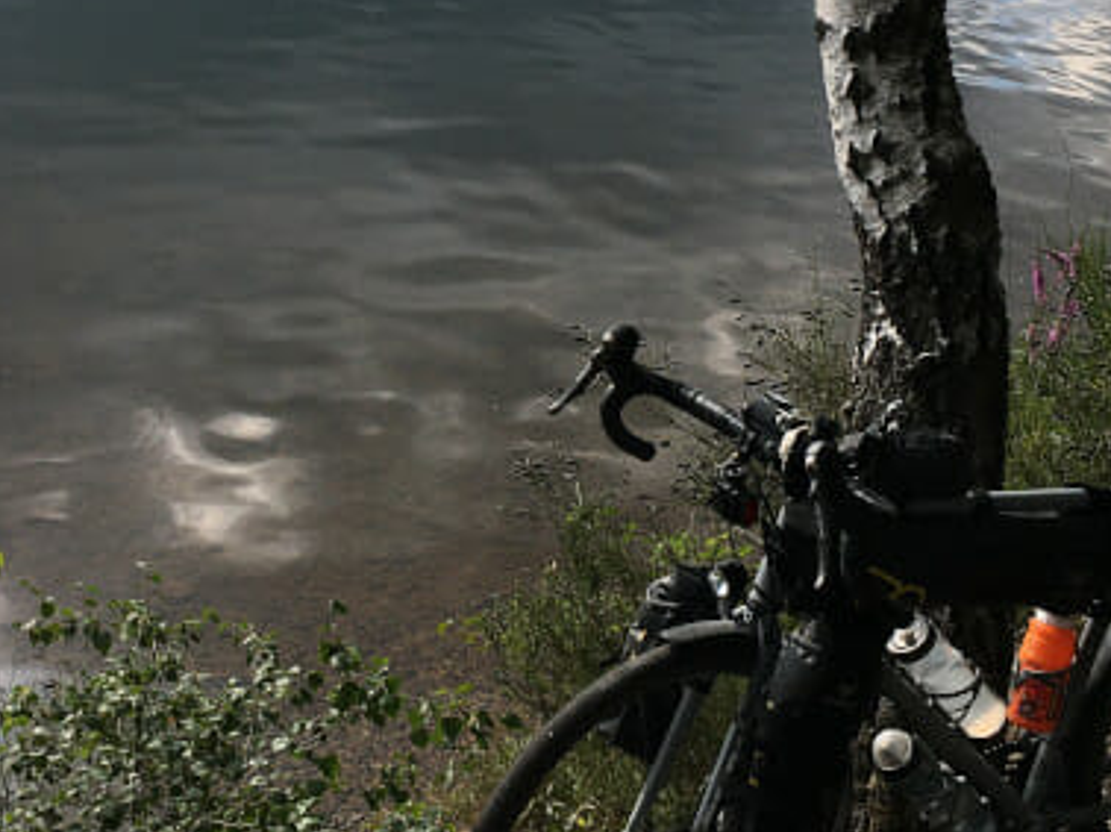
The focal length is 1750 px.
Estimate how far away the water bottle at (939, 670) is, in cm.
381.8
